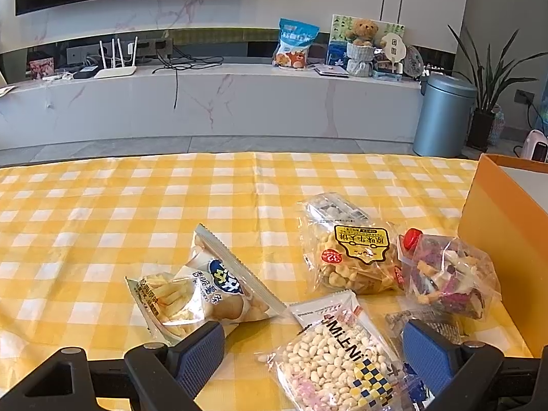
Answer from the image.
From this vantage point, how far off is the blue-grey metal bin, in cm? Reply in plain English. It's roughly 156.5 cm from the lens.
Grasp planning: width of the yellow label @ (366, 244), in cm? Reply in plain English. Somewhere near 5.0 cm.
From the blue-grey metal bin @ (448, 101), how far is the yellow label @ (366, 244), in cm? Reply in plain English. My estimate is 144.9 cm.
